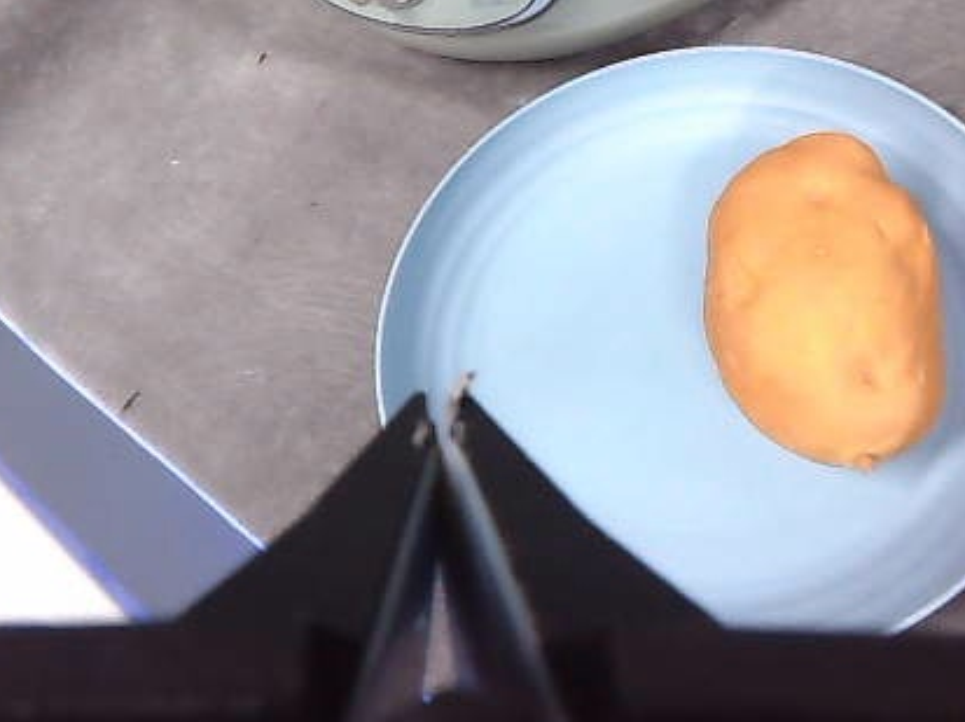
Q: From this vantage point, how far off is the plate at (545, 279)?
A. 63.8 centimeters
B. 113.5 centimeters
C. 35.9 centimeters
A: C. 35.9 centimeters
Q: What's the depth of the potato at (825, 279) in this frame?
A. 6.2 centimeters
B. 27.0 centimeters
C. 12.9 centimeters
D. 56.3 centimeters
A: B. 27.0 centimeters
